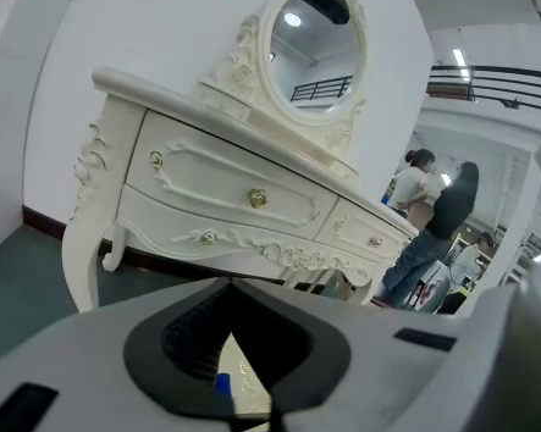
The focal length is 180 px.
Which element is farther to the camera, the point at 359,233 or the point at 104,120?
the point at 359,233

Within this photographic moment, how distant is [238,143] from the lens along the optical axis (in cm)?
23.7

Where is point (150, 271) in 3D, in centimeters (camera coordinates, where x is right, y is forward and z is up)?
(-56.3, 77.2, -29.1)

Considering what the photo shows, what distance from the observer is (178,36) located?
385mm

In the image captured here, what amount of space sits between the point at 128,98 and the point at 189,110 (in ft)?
0.275

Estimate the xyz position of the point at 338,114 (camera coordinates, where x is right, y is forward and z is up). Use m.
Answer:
(0.312, 0.725, 0.426)

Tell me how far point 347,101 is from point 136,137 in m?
0.835

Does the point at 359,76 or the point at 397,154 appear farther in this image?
the point at 397,154

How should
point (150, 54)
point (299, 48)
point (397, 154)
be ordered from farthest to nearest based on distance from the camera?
point (397, 154) > point (299, 48) > point (150, 54)

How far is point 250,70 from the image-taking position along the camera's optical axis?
1.673ft

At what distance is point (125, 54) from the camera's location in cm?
34.1

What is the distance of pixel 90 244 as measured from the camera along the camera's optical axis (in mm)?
222

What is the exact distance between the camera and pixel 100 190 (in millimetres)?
204

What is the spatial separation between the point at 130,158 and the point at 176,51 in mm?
510

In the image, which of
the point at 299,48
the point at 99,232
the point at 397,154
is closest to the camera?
the point at 99,232

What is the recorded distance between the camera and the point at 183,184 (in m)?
0.234

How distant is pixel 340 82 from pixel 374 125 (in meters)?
0.287

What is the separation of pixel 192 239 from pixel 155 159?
0.465 feet

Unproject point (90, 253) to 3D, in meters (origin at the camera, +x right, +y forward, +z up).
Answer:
(-0.301, 0.227, -0.078)

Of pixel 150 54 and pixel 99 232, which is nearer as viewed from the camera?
pixel 99 232

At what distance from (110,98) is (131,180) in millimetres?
122

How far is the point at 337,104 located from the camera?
0.730 metres

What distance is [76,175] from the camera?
171 mm
